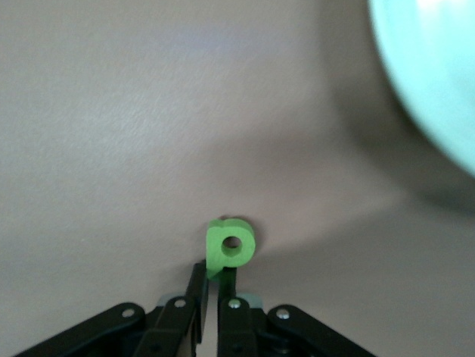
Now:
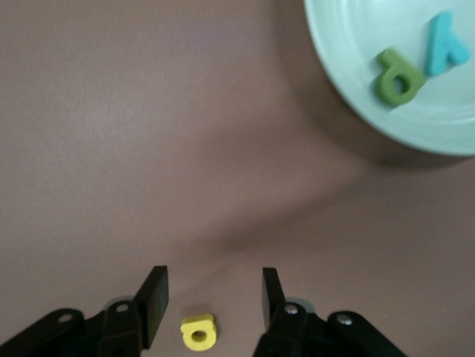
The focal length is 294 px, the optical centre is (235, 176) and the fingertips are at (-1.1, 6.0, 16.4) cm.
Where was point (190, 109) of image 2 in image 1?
[200, 118]
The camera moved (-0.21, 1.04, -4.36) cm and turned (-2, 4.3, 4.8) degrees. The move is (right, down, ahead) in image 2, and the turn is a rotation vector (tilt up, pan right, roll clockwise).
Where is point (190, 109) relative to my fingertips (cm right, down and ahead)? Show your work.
Match in image 1: (200, 118)
Lens distortion: small
Corrected for the turn = (200, 118) rotated by (2, -4.3, -4.8) degrees = (172, 111)
Disparity in x = 172 - 190 = -18 px
Pixels from centre = 172 - 235 = -63 px
Depth = (focal length * move right - pixels from centre * move ahead) / disparity = (294 * (-0.21) - (-63) * (-4.36)) / (-18) = (-61.74 - 274.68) / (-18) = -336.42 / (-18) = 18.7 cm
Right of the camera = (x - centre x) * depth / focal length = (190 - 235) * 18.7 / 294 = -2.9 cm
Down from the camera = (y - centre y) * depth / focal length = (109 - 176) * 18.7 / 294 = -4.3 cm
Offset = (right, down, depth) - fingertips = (-2.9, -4.3, 18.7) - (-1.1, 6.0, 16.4) = (-1.8, -10.3, 2.3) cm
Would closing now pinch that exact spot? no
